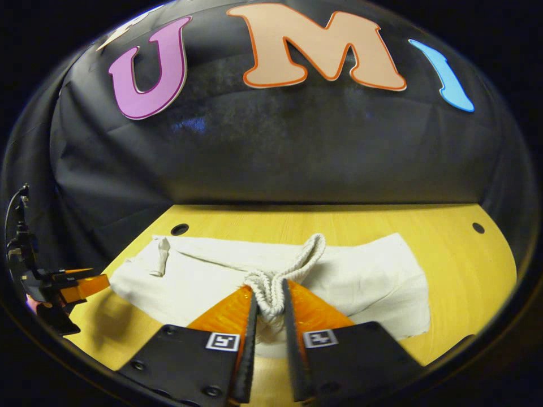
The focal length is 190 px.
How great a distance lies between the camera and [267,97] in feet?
0.960

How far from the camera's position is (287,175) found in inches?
16.03

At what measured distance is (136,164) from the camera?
40.7 cm

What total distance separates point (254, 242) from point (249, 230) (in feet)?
0.216

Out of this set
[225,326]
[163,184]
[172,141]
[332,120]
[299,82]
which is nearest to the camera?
[225,326]

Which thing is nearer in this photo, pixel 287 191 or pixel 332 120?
pixel 332 120

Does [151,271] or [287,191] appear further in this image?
[287,191]

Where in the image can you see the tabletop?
[459, 254]

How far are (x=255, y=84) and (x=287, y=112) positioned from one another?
0.091 m

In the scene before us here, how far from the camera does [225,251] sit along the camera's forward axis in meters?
0.336

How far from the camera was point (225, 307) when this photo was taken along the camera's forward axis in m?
0.092

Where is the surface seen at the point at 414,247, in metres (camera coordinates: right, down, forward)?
(0.311, 0.105, 0.291)

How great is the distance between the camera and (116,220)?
1.486ft

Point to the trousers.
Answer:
[357,282]

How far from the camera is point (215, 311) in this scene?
3.39 inches

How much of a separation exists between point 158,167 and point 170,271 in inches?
12.04

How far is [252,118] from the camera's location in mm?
324

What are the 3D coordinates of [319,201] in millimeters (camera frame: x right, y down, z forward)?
(122, -6, 451)

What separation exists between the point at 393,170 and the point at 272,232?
334 mm
